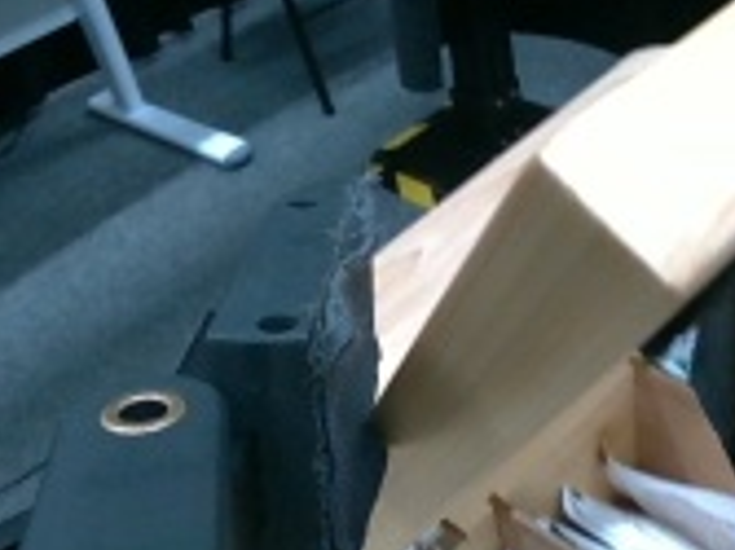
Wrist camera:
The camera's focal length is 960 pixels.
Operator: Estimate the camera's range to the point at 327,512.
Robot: 0.09 m
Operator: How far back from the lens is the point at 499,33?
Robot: 1.54 m
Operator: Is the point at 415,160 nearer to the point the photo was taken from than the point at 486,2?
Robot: no
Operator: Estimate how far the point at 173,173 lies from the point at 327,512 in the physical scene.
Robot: 1.90 m
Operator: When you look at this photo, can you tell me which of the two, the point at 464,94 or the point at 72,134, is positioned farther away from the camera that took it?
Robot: the point at 72,134
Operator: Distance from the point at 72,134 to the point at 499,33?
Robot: 1.05 m
